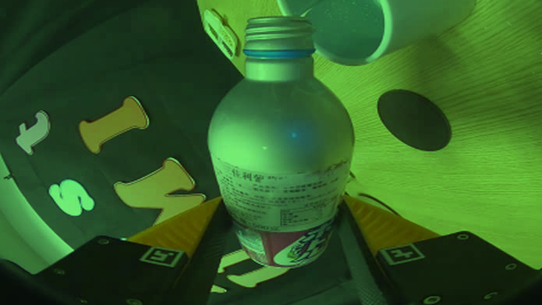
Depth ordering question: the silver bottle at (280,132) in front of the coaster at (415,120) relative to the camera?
yes
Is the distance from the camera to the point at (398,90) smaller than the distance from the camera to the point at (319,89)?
no
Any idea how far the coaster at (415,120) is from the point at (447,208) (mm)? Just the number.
149
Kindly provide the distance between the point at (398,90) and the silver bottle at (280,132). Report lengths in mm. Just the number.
157
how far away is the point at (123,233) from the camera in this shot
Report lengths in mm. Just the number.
706
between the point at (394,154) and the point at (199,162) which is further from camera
point at (199,162)
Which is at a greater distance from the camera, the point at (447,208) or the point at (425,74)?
point at (447,208)
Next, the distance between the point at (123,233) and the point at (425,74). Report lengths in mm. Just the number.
896
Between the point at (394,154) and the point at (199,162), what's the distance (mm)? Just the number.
584
